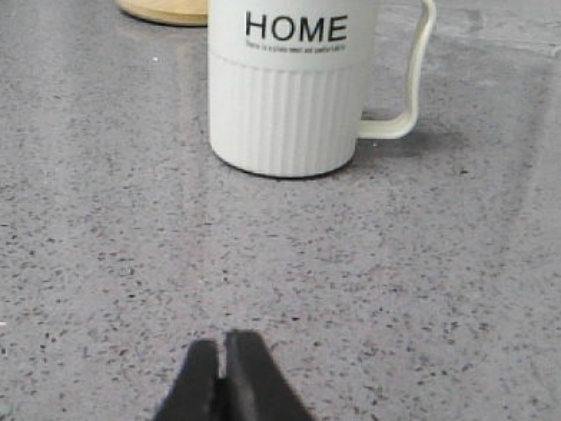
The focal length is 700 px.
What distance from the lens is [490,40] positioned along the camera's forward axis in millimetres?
578

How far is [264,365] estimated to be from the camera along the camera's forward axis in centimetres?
10.2

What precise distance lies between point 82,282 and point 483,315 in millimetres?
144

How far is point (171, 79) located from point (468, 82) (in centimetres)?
19.9

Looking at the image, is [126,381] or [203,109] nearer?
[126,381]

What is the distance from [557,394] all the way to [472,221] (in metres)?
0.105

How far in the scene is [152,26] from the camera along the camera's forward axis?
564 millimetres

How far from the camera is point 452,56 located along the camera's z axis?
53.6 centimetres

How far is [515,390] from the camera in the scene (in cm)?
22.6

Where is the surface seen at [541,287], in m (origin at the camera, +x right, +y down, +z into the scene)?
(0.098, 0.029, 0.277)

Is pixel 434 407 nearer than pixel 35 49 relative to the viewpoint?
Yes

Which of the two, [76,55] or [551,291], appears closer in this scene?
[551,291]

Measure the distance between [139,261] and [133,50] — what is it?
27.5 centimetres

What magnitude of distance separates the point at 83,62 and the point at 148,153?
0.508 feet

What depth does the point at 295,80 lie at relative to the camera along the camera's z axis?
1.038 ft

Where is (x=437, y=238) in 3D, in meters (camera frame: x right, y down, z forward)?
(0.065, 0.012, 0.302)

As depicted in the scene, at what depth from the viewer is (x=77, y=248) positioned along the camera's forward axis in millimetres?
273

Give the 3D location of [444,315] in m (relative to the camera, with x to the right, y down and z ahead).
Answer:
(0.057, 0.037, 0.256)

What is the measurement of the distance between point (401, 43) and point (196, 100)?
20.9cm

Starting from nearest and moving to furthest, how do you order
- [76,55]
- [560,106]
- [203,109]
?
[203,109] → [560,106] → [76,55]

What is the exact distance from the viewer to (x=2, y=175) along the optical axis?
32.1 centimetres

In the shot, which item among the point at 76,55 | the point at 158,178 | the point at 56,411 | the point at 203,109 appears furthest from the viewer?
the point at 76,55

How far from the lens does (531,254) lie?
11.72 inches
